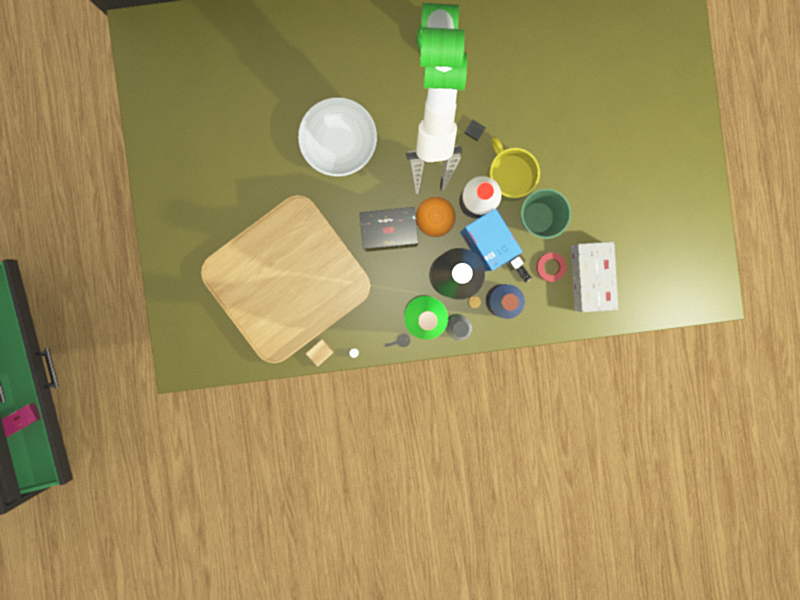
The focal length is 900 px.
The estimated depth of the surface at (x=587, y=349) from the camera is 257 centimetres.
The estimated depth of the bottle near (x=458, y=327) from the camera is 162 centimetres.
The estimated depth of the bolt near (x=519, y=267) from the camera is 173 centimetres.
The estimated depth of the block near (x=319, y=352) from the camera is 173 centimetres.
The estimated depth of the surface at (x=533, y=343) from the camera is 176 centimetres.
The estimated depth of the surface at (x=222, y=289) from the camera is 175 centimetres.
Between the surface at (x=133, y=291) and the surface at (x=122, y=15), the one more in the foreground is the surface at (x=122, y=15).
